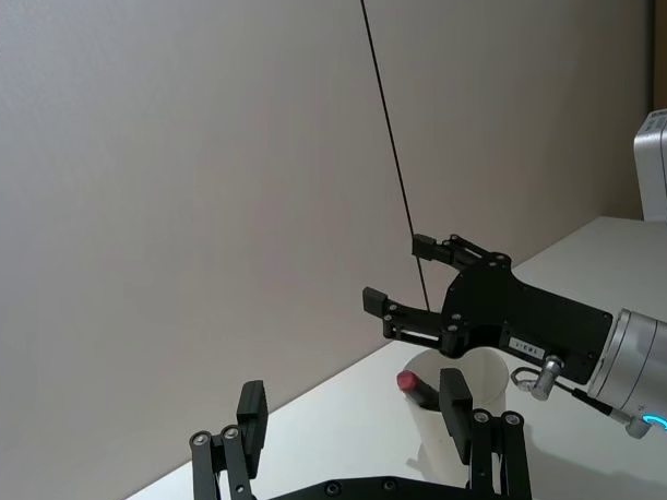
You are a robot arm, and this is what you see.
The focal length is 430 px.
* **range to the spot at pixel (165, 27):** 397 mm.
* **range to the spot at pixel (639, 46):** 748 mm.
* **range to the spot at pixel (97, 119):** 384 mm.
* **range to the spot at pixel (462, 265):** 333 mm.
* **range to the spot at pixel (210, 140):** 436 mm.
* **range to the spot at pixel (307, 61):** 471 mm.
